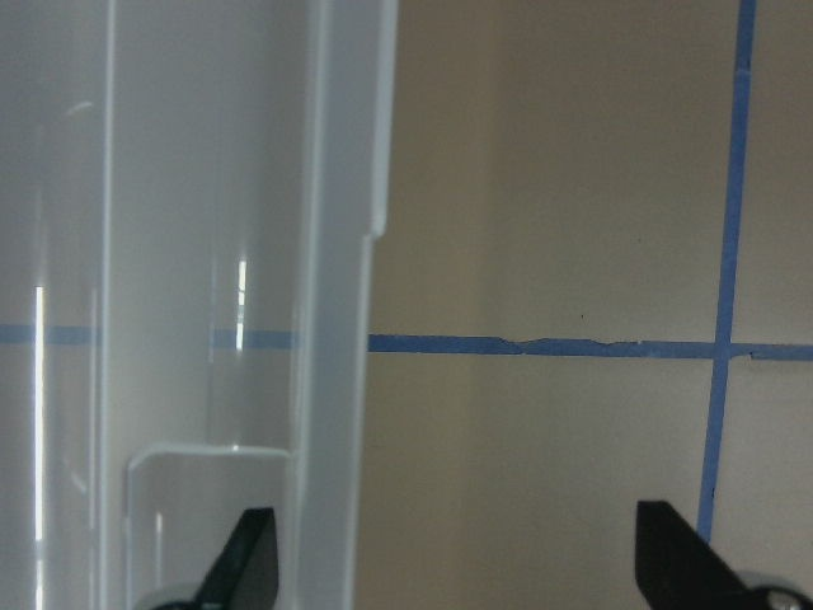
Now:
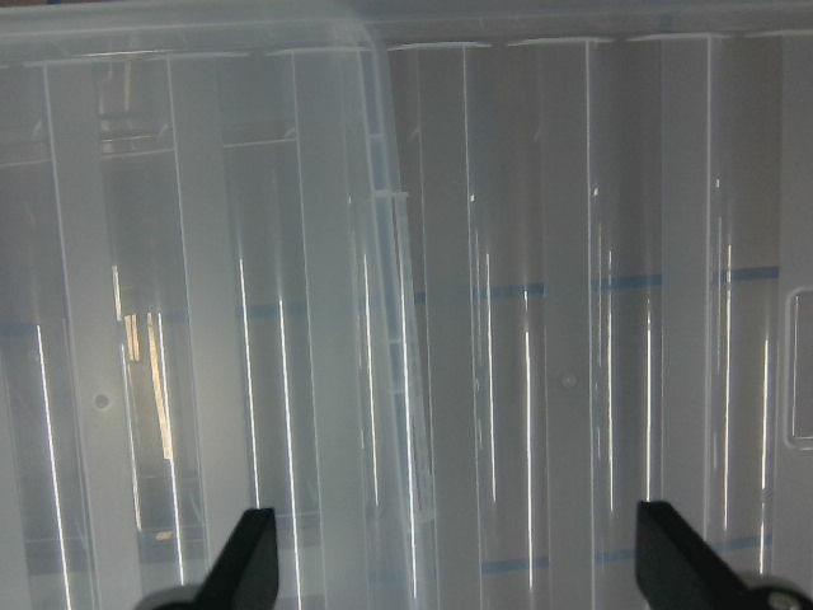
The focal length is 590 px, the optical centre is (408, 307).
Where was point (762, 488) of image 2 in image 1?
out of view
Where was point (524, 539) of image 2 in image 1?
out of view
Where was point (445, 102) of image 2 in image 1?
out of view
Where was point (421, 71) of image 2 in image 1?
out of view
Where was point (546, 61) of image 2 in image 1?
out of view
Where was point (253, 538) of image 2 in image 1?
on the gripper
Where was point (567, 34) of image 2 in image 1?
out of view
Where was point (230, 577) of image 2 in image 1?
on the gripper
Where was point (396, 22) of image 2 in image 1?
out of view
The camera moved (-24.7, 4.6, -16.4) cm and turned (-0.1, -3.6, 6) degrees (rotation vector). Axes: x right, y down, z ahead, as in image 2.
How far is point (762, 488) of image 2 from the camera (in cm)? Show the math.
Match in image 1: out of view, so can't triangulate
Depth by eye ≈ 52.3 cm
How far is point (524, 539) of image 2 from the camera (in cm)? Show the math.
Match in image 1: out of view, so can't triangulate
Depth by eye ≈ 51.9 cm
